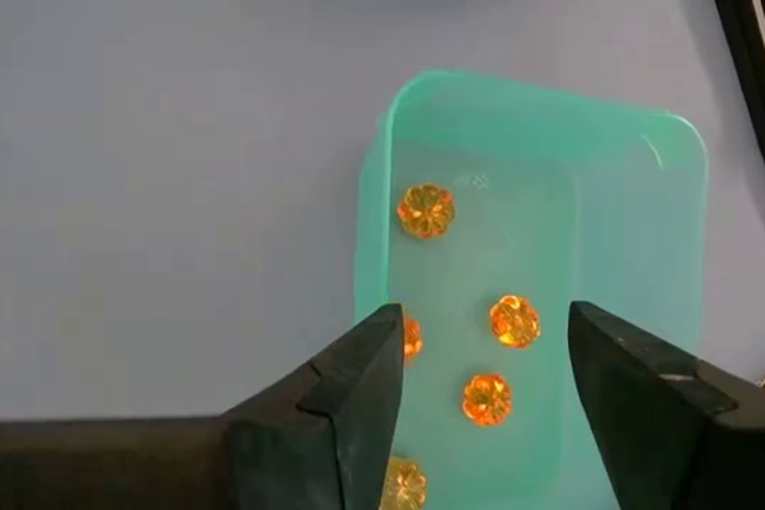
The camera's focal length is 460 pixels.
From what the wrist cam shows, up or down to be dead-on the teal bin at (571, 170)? up
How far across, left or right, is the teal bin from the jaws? right: 0.052 metres
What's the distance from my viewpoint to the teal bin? approximately 0.221 metres
